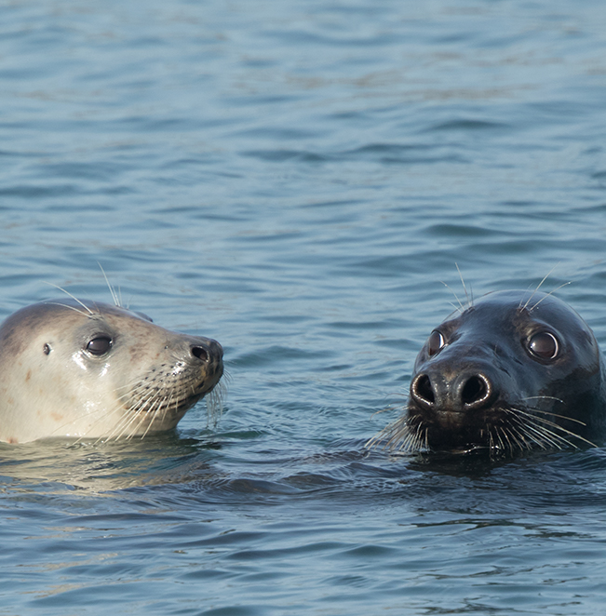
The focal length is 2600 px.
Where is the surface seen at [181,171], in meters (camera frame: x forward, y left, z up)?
(31.64, 1.48, 1.66)

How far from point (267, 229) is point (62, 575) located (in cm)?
1657

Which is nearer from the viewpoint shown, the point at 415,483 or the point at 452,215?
the point at 415,483

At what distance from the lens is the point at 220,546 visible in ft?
38.1

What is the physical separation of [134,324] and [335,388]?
3896mm

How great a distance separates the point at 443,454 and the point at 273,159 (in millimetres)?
19122

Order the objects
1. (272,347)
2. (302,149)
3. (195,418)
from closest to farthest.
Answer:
(195,418) → (272,347) → (302,149)

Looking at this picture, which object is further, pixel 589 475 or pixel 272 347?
pixel 272 347

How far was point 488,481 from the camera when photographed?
1270 cm

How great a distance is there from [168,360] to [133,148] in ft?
60.9

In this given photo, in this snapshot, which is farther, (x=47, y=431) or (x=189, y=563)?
(x=47, y=431)

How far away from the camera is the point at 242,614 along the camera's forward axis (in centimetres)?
1030

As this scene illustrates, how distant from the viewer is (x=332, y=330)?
2245 centimetres

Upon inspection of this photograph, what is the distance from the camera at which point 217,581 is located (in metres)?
10.9

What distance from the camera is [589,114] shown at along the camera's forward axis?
3473 cm

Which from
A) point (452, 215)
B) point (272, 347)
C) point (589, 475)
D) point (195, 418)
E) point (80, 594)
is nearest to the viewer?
point (80, 594)

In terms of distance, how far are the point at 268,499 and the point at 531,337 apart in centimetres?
169

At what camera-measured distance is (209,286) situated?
24.7 meters

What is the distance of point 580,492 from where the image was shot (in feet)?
41.1

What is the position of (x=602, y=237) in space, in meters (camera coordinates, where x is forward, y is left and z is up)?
(26.05, -3.00, 0.70)

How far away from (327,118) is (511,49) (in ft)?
24.8

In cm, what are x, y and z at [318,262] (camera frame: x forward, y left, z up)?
(2578, -16, 45)

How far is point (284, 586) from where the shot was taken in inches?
425
